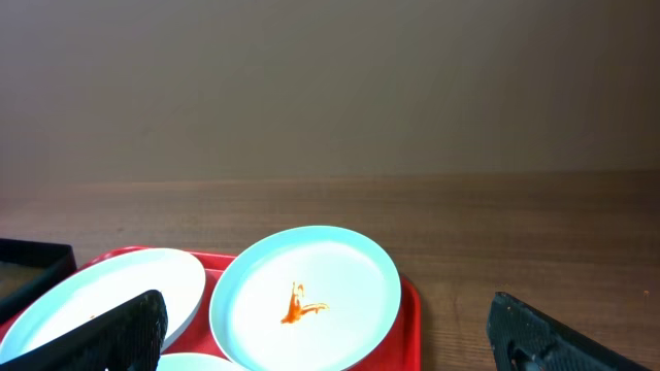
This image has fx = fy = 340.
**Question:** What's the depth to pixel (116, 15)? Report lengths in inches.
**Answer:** About 22 in.

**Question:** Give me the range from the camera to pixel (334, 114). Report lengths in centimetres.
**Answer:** About 59 cm.

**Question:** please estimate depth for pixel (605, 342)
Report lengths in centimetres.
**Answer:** About 28 cm.

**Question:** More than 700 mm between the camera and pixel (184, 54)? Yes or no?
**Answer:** No.

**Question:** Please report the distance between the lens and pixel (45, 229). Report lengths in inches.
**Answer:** About 22 in.

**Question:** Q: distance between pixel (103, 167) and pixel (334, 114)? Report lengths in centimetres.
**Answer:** About 51 cm.

